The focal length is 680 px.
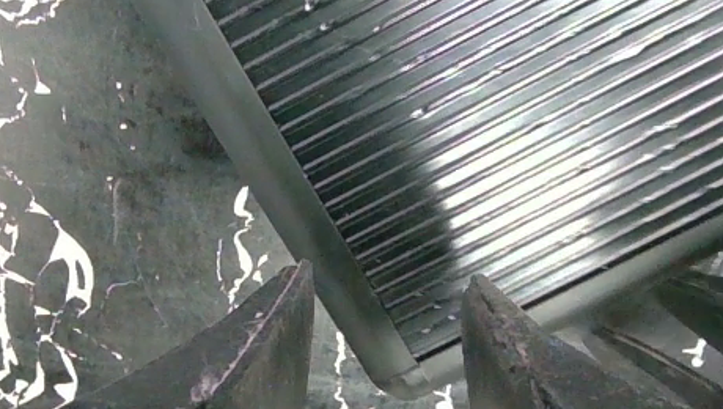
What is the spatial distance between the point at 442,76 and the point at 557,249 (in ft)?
0.17

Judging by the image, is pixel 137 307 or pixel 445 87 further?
pixel 137 307

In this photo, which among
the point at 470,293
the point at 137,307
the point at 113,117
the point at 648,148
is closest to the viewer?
the point at 470,293

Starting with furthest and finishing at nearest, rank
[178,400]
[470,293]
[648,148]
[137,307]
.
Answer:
[137,307] → [648,148] → [470,293] → [178,400]

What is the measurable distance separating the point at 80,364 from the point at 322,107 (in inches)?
5.81

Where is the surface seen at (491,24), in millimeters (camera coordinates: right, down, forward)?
(27, -38, 141)

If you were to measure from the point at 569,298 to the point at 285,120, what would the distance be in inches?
3.20

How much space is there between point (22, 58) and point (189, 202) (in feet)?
0.21

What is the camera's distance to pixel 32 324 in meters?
0.23

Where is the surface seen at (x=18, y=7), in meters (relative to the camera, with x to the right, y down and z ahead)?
(-0.097, -0.056, 0.195)

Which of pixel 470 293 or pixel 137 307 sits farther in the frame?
pixel 137 307

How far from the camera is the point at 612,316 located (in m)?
0.24

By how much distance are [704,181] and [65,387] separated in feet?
0.70

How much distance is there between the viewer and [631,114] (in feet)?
0.49

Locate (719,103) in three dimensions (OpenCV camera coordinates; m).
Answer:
(0.081, -0.023, 0.150)

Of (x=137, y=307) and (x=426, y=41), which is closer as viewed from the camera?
(x=426, y=41)

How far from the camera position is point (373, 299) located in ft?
0.53

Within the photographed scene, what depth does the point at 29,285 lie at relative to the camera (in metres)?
0.23

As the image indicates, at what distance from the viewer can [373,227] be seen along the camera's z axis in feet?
0.51

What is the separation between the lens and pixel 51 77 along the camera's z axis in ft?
0.66

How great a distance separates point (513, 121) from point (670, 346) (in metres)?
0.15

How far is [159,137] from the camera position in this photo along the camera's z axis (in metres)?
0.21

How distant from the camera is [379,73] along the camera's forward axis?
14.4 centimetres
